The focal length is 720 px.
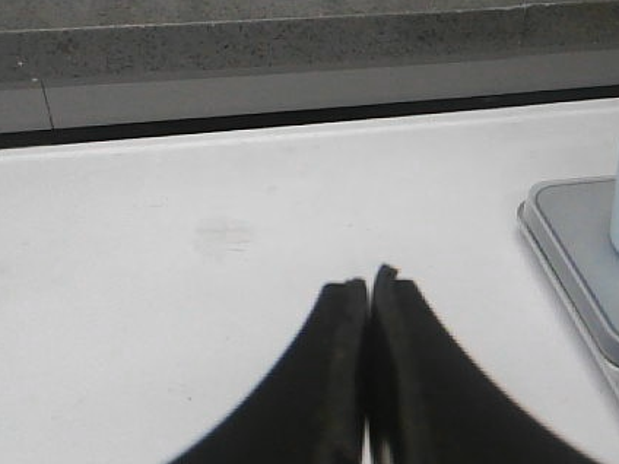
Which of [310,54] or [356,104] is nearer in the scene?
[310,54]

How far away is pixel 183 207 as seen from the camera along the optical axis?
1.655 feet

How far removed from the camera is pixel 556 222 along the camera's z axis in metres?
0.43

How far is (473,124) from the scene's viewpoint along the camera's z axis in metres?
0.58

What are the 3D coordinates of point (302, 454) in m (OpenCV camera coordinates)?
(0.000, 0.020, 0.068)

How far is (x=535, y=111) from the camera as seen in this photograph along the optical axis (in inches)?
23.53

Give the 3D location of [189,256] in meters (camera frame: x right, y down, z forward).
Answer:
(-0.076, 0.015, 0.468)

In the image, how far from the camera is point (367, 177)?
0.53 metres

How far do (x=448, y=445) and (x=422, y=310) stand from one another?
34 millimetres

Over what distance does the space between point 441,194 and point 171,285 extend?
0.20m

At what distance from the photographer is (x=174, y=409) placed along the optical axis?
38.2cm

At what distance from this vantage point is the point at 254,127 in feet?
1.94

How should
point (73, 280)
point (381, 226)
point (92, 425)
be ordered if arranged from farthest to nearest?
point (381, 226)
point (73, 280)
point (92, 425)

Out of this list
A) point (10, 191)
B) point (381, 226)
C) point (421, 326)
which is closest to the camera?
point (421, 326)

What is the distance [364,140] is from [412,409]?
498 millimetres

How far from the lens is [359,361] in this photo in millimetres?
95

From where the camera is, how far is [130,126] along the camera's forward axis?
574mm

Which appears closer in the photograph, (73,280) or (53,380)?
(53,380)

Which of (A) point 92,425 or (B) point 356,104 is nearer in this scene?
(A) point 92,425

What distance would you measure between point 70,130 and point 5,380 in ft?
0.76

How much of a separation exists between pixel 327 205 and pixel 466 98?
0.18 m

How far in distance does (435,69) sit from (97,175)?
0.904 feet

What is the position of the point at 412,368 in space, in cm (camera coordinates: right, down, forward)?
(1.2, 1.6, 8.5)
